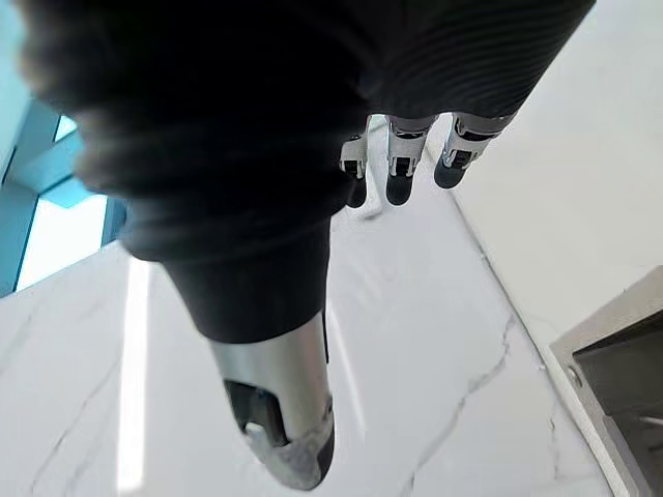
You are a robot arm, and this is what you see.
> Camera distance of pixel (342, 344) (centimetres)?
62 centimetres
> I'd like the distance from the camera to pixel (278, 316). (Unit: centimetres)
6 centimetres
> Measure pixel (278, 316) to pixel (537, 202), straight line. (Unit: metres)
0.36 metres
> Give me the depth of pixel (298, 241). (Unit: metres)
0.06 metres
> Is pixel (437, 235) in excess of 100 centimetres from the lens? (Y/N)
N
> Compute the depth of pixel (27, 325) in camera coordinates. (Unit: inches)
37 inches
